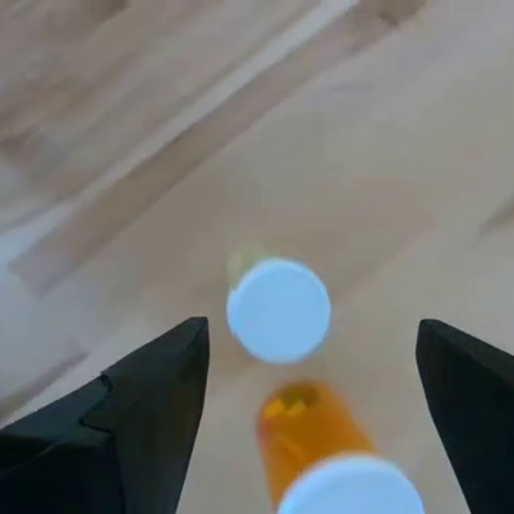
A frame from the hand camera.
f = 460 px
Question: Quick one: lateral offset from the jaws to the white cap located at (279,301)? (Unit: centimetres) Round it. Just the number. Count right as positive.
Answer: -1

Question: How far forward must the end effector still travel before its fingertips come level with the white cap located at (279,301)? (Unit: centimetres) Round it. Just the number.
Answer: 2

